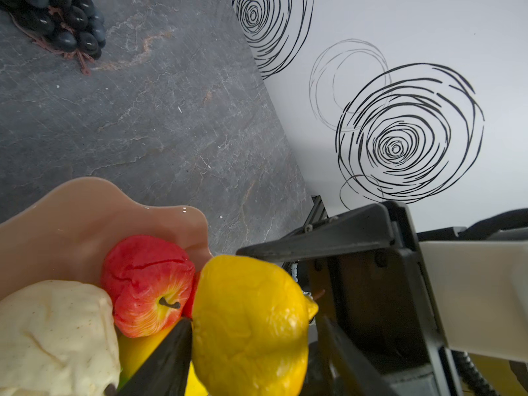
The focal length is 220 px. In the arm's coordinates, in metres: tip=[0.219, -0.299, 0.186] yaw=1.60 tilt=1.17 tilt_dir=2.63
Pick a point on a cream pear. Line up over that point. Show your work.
Cream pear: pixel (42, 335)
Going straight down, the gripper lands at: (255, 329)
Gap right in the image: about -0.049 m
Gap up in the image: about -0.004 m
Image right, in the arm's axes = (cos(yaw), sin(yaw)) = (cos(1.60), sin(1.60)) = (-0.029, 1.000)
Image up, in the arm's axes = (-sin(yaw), cos(yaw)) = (-1.000, -0.029)
Move = gap right * image right + gap up * image up = -0.049 * (-0.029, 1.000) + (-0.004) * (-1.000, -0.029) = (0.005, -0.049) m
Target = tip + move = (0.219, -0.299) + (0.005, -0.049) = (0.224, -0.348) m
Length of the move = sqrt(0.005^2 + (-0.049)^2) = 0.049 m
Lined up before moving (within 0.02 m)? 0.049 >= 0.02, so no
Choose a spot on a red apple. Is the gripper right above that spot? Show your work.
Red apple: pixel (147, 284)
Going straight down, the gripper lands at: (255, 329)
Gap right in the image: about -0.002 m
Gap up in the image: about 0.024 m
Image right, in the arm's axes = (cos(yaw), sin(yaw)) = (cos(1.60), sin(1.60)) = (-0.029, 1.000)
Image up, in the arm's axes = (-sin(yaw), cos(yaw)) = (-1.000, -0.029)
Move = gap right * image right + gap up * image up = -0.002 * (-0.029, 1.000) + 0.024 * (-1.000, -0.029) = (-0.024, -0.003) m
Target = tip + move = (0.219, -0.299) + (-0.024, -0.003) = (0.195, -0.302) m
Length of the move = sqrt((-0.024)^2 + (-0.003)^2) = 0.024 m
Lined up (within 0.02 m)? 0.024 >= 0.02, so no
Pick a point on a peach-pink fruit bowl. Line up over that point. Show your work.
Peach-pink fruit bowl: pixel (80, 205)
Going straight down, the gripper lands at: (255, 329)
Gap right in the image: about -0.049 m
Gap up in the image: about 0.072 m
Image right, in the arm's axes = (cos(yaw), sin(yaw)) = (cos(1.60), sin(1.60)) = (-0.029, 1.000)
Image up, in the arm's axes = (-sin(yaw), cos(yaw)) = (-1.000, -0.029)
Move = gap right * image right + gap up * image up = -0.049 * (-0.029, 1.000) + 0.072 * (-1.000, -0.029) = (-0.071, -0.051) m
Target = tip + move = (0.219, -0.299) + (-0.071, -0.051) = (0.148, -0.350) m
Length of the move = sqrt((-0.071)^2 + (-0.051)^2) = 0.087 m
Lined up before moving (within 0.02 m)? 0.087 >= 0.02, so no
